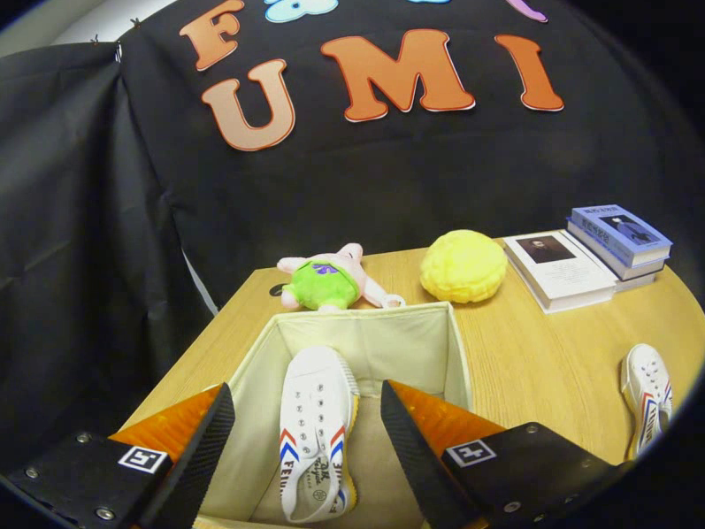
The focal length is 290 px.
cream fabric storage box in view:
Yes
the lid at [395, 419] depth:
No lid in this image
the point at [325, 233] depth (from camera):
863 mm
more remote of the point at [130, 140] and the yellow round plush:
The point at [130, 140]
